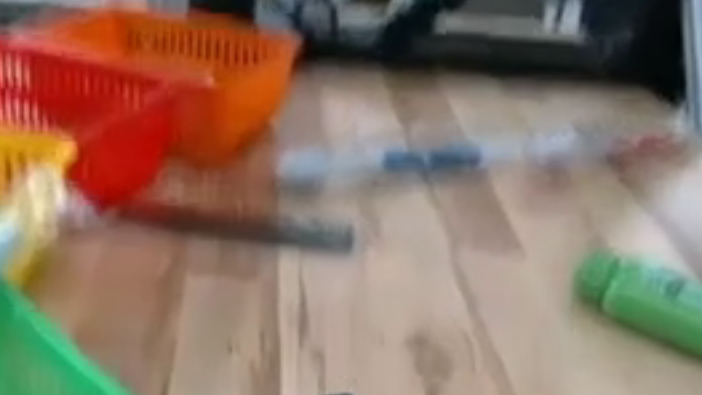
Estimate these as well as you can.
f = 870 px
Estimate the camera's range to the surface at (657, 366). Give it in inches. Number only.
15.4

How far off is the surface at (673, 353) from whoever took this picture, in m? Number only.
0.402

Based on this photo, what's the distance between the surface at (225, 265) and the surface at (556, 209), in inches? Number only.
8.5

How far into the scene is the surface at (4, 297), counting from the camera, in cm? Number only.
27.8

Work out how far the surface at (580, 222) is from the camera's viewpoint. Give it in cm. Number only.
52.3

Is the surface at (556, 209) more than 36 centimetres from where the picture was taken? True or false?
True.

